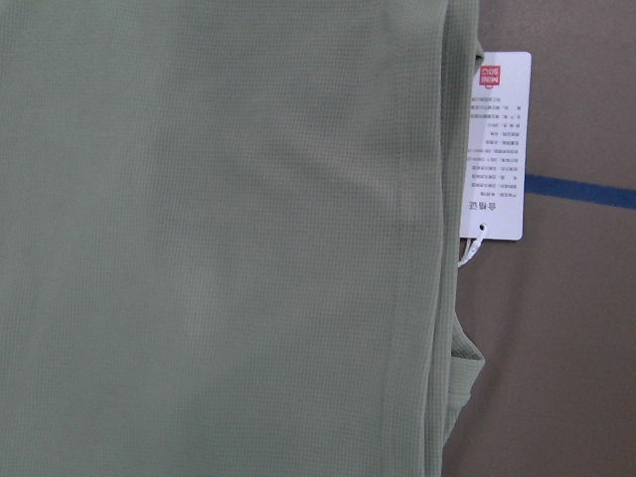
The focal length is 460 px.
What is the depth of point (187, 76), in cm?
26.1
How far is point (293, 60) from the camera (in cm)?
25.5
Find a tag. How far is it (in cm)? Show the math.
Location: (495, 164)
Endpoints: (490, 239), (500, 52)
Size in the image = √((500 − 490)² + (239 − 52)²) = 187 px
Physical size ≈ 10.1 cm
Distance from the camera = focal length × physical size / size in the image = 460 × 10.1 / 187 = 24.8 cm
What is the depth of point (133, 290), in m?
0.264
